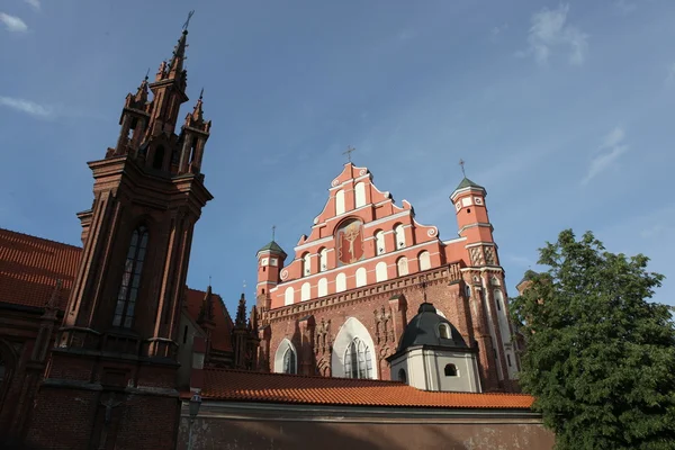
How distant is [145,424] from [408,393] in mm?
10241

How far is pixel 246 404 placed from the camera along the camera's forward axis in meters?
14.3

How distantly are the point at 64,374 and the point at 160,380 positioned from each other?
8.26 feet

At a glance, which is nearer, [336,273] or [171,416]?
[171,416]

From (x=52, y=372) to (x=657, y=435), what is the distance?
60.9 ft

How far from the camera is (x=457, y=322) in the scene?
25.3 meters

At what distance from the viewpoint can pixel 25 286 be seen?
16109 mm

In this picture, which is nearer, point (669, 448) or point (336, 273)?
point (669, 448)

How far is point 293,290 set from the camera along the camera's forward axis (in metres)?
33.6

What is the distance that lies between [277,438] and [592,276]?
43.2ft

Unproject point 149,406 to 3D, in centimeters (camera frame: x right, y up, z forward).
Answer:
(-545, -526, 1321)

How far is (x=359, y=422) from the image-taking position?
15.8m

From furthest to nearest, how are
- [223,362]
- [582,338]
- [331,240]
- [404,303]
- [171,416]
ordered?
[331,240] → [404,303] → [223,362] → [582,338] → [171,416]

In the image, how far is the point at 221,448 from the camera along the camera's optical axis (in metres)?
13.5

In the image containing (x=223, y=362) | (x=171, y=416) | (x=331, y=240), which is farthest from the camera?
(x=331, y=240)

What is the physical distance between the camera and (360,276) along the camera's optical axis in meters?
30.8

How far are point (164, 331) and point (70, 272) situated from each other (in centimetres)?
641

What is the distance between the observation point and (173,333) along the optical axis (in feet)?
47.3

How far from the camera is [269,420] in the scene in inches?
571

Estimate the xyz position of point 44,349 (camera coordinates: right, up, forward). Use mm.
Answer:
(-9465, -4015, 14750)

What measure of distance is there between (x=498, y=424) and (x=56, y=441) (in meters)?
15.0

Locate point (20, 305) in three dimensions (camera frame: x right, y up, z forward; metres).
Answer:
(-10.50, -2.67, 15.14)

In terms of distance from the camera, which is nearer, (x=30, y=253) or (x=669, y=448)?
(x=669, y=448)
